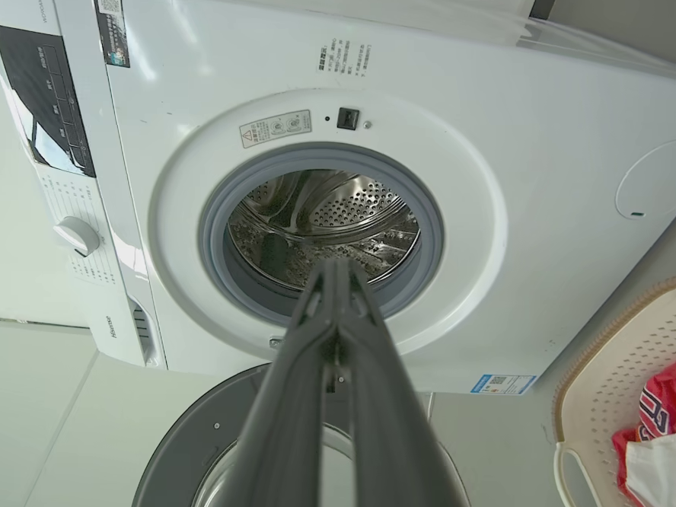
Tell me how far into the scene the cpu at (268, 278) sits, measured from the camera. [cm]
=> I can't tell, because I don't see any cpu.
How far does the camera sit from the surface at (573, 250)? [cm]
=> roughly 52.2 cm
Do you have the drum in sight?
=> yes
